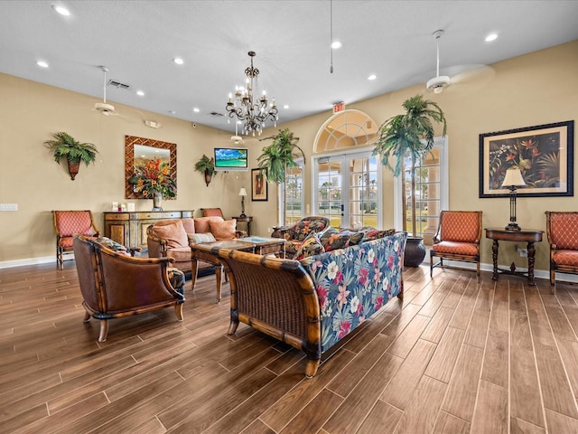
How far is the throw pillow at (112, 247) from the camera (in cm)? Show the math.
Edges: (96, 238), (130, 254)
Actual size ≈ 36.1 cm
Size in the image = √((130 − 96)² + (254 − 238)²) = 38 px
Focal length ≈ 260 px
Distance from the camera = focal length × actual size ÷ size in the image = 260 × 36.1 ÷ 38 = 247.0 cm
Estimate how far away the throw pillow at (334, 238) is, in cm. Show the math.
Edges: (319, 239), (349, 239)
Actual size ≈ 25.6 cm
Size in the image = 349 − 319 = 30 px
Distance from the camera = focal length × actual size ÷ size in the image = 260 × 25.6 ÷ 30 = 221.9 cm
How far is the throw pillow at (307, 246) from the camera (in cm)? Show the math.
Edges: (293, 258), (324, 248)
Actual size ≈ 24.9 cm
Size in the image = √((324 − 293)² + (258 − 248)²) = 33 px
Distance from the camera = focal length × actual size ÷ size in the image = 260 × 24.9 ÷ 33 = 196.2 cm
